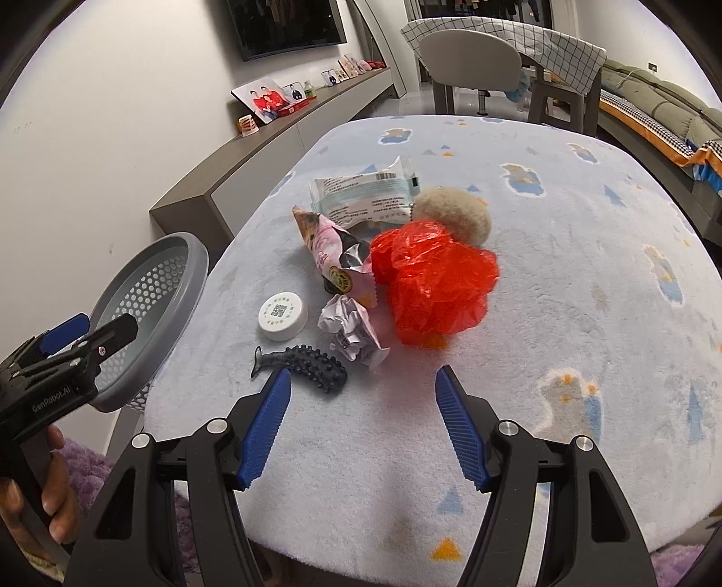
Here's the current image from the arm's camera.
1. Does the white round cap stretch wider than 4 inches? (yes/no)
no
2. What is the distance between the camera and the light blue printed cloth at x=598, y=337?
approx. 6.0 inches
